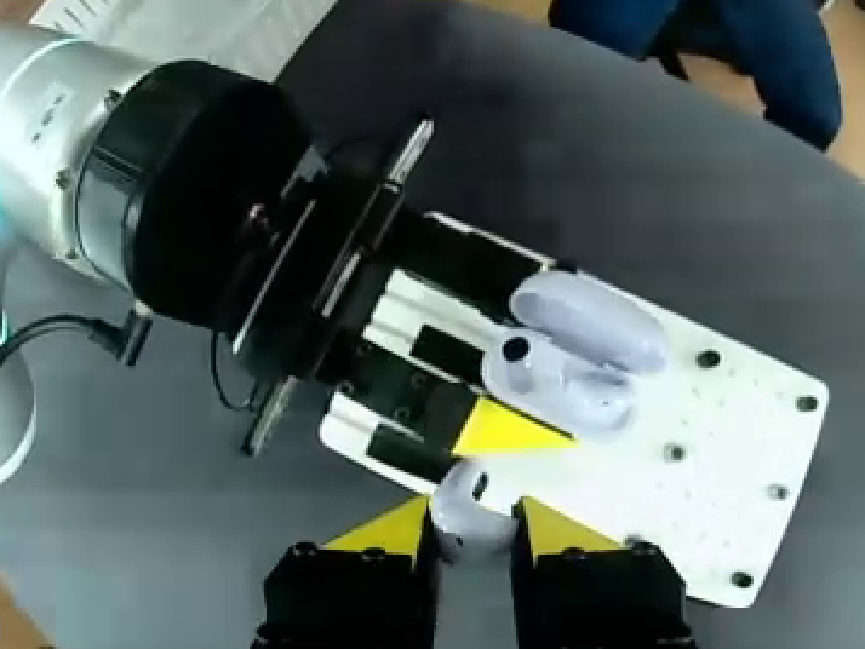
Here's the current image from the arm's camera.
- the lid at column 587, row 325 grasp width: 21 millimeters.
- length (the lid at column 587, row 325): 47 millimeters.
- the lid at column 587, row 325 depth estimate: 140 millimeters.
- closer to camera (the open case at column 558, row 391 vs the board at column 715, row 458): The open case.
